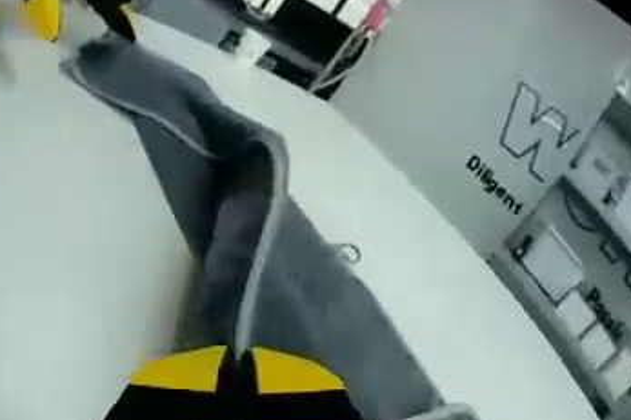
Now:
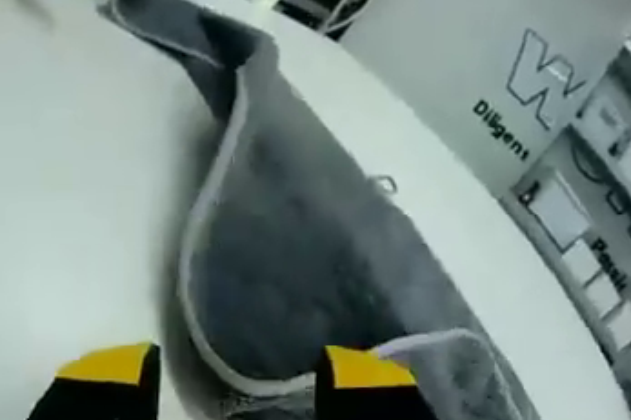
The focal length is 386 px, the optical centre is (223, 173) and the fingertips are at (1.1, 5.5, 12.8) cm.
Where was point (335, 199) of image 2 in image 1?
[291, 273]
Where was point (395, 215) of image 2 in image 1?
[354, 287]
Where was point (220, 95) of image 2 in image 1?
[173, 160]
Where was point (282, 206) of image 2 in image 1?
[244, 284]
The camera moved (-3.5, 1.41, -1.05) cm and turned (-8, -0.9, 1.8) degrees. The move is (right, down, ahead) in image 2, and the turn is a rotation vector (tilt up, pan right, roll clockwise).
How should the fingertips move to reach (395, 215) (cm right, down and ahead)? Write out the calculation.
Same point in image 1: (354, 287)
Lens distortion: too large to triangulate
Estimated depth ≈ 33.4 cm
Right of the camera ≈ 16.0 cm
Down from the camera ≈ 3.9 cm
Offset = (right, down, depth) - fingertips = (16.0, 3.9, 33.4) - (1.1, 5.5, 12.8) = (14.9, -1.6, 20.6) cm
Between the fingers? no
